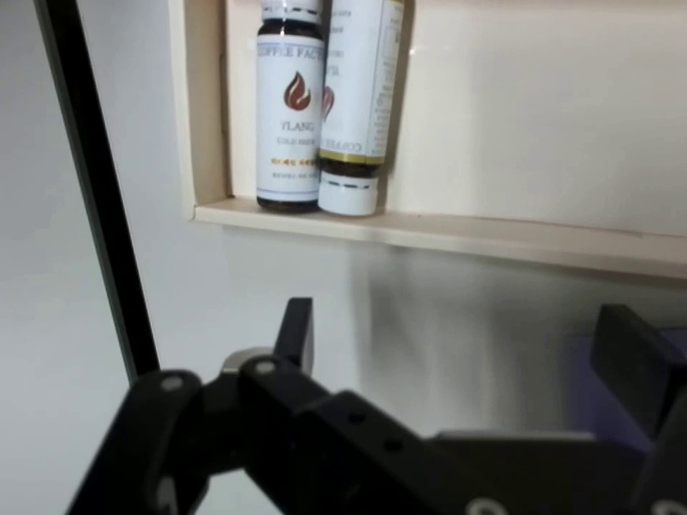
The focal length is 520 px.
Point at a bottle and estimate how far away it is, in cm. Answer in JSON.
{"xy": [290, 41], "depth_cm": 17.7}
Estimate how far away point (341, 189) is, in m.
0.191
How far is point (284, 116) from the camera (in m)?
0.186
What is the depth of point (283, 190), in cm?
19.5
